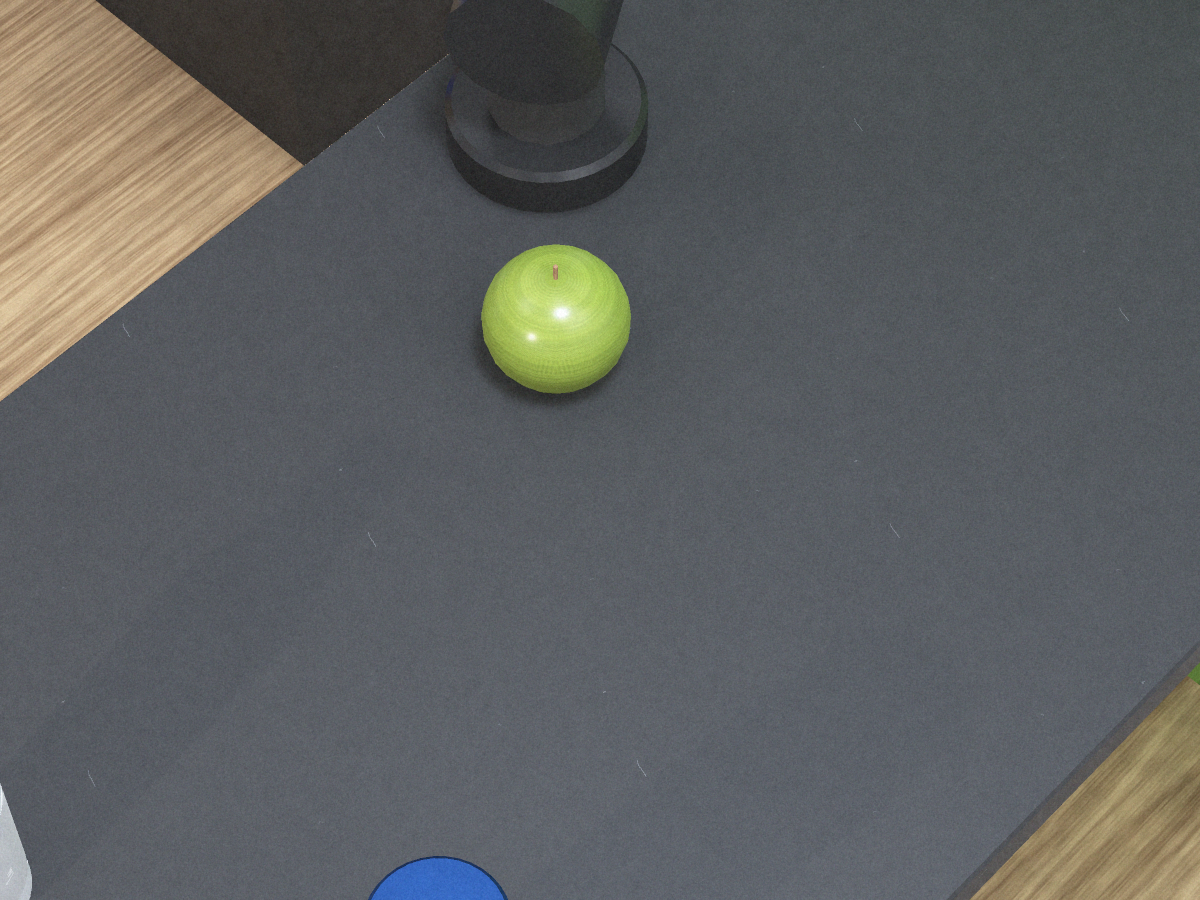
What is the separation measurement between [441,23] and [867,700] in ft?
4.642

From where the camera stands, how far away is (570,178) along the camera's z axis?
66.20 inches

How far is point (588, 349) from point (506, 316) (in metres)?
0.046

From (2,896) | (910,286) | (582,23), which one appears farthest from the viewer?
(910,286)

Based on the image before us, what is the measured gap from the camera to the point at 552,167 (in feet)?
5.517

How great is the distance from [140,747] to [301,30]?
124.1cm

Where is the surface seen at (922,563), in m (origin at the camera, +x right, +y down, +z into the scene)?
(0.168, 0.059, 1.583)

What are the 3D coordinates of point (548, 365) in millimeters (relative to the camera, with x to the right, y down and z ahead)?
(-27, -44, 1593)

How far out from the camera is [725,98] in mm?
1754

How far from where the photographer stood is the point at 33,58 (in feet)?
9.397

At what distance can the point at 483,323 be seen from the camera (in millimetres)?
1613

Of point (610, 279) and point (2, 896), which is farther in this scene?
point (610, 279)

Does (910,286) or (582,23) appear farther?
(910,286)

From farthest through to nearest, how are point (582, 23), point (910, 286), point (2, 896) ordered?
point (910, 286) → point (582, 23) → point (2, 896)

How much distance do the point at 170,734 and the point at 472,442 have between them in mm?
230

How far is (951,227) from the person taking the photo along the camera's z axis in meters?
1.704

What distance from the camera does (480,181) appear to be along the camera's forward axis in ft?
5.581

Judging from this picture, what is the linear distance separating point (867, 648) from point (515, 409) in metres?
0.235

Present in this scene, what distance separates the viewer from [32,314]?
2.701 metres

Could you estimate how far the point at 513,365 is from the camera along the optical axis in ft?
5.254

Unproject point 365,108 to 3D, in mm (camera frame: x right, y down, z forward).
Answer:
(-217, -317, 2811)

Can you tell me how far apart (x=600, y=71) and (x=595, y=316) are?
13.1 cm

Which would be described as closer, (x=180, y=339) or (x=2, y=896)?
(x=2, y=896)
